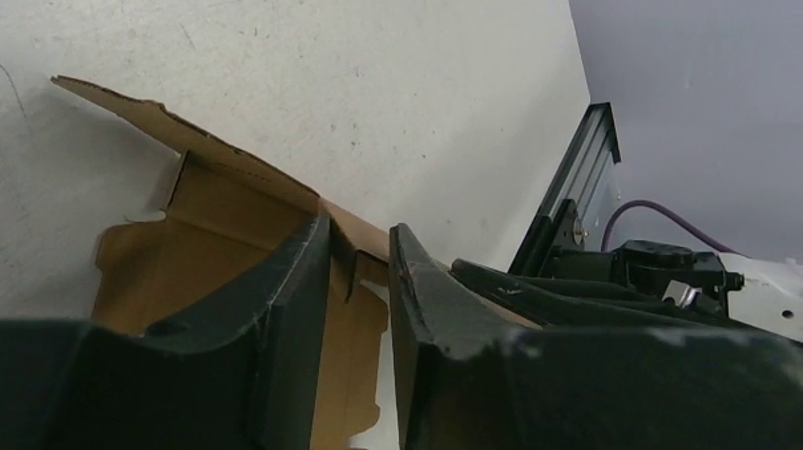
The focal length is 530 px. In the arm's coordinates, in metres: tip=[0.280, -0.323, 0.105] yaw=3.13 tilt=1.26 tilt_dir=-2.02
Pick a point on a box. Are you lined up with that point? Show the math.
Box: at (234, 206)
Where the gripper would land if lowered vertically: (186, 234)
Error right in the image ≈ 0.019 m
Error up in the image ≈ 0.012 m
Image right, in the arm's axes = (cos(yaw), sin(yaw)) = (cos(3.13), sin(3.13)) = (-1.000, 0.012)
Image up, in the arm's axes = (-sin(yaw), cos(yaw)) = (-0.012, -1.000)
Move = error right × image right + error up × image up = 0.019 × (-1.000, 0.012) + 0.012 × (-0.012, -1.000) = (-0.019, -0.012) m
Target = tip + move = (0.280, -0.323) + (-0.019, -0.012) = (0.261, -0.335) m
Distance to move = √((-0.019)² + (-0.012)²) = 0.022 m
Lined up (within 0.02 m)? 0.022 ≥ 0.02, so no
